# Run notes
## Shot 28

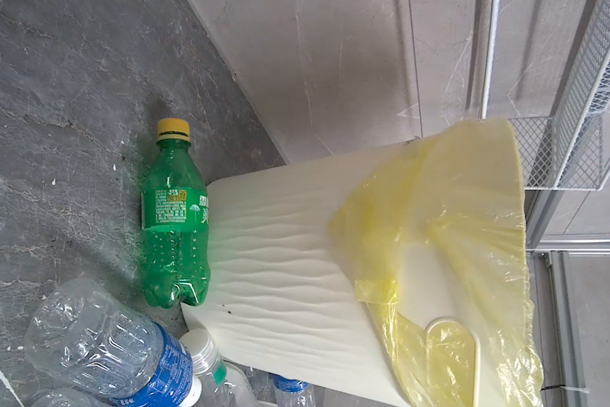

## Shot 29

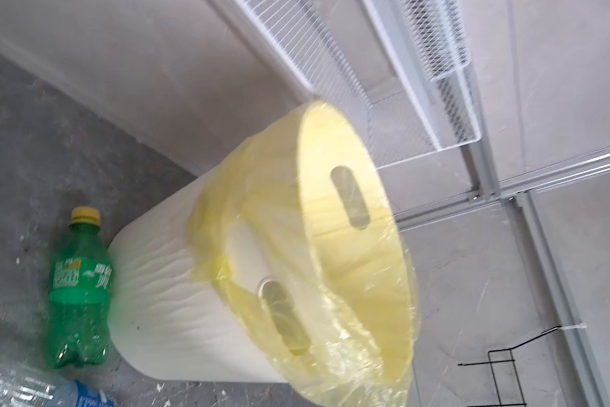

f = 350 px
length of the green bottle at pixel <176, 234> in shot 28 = 158 millimeters
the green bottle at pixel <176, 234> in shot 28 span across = 57 millimeters
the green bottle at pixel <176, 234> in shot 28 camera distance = 305 millimeters
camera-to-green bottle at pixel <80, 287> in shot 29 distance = 353 millimeters
